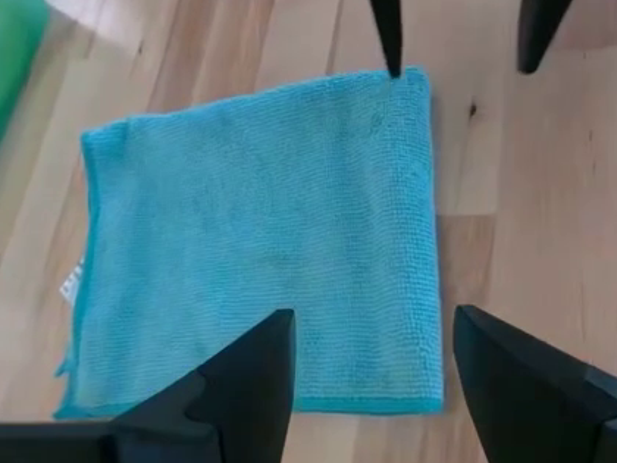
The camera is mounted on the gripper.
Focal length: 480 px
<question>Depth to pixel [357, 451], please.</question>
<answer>0.184 meters</answer>
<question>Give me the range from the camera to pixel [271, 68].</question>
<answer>0.271 meters</answer>
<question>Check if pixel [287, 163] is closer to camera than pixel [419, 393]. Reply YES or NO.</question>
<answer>NO</answer>
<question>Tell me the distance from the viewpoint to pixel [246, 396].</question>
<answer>0.068 meters</answer>
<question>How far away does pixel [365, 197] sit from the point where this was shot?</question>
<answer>0.201 meters</answer>
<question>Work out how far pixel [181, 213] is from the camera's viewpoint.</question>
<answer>0.243 meters</answer>
